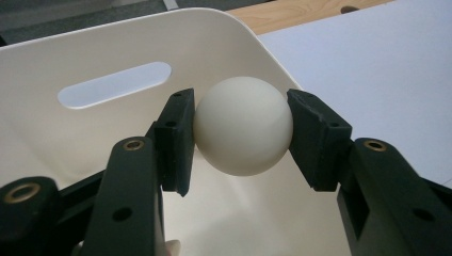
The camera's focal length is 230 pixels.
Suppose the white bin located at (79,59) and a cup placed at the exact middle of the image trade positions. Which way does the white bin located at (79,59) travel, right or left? right
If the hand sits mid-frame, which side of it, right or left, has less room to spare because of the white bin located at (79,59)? left
